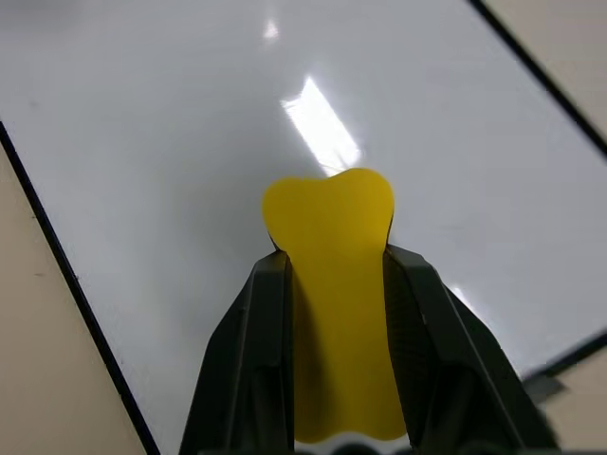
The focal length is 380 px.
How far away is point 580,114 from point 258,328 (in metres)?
0.162

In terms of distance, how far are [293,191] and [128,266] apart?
0.303 feet

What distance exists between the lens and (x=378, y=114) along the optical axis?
0.505 ft

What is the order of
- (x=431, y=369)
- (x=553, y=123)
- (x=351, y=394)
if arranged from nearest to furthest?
(x=431, y=369), (x=351, y=394), (x=553, y=123)

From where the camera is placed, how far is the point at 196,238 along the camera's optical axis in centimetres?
15.1

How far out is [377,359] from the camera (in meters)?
0.091

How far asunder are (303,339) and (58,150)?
0.144 meters

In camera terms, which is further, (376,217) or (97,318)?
(97,318)

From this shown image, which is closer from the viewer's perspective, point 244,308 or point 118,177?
point 244,308

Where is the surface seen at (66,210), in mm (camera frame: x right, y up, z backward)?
(-100, 7, -160)

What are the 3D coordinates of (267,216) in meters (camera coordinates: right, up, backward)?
(-0.008, 0.003, -0.099)

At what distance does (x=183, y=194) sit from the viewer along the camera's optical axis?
0.154 m

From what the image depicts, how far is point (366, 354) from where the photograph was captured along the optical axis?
0.091m

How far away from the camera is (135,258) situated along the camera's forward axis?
0.154 metres

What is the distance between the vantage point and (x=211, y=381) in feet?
0.201

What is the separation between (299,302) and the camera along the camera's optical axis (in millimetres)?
93
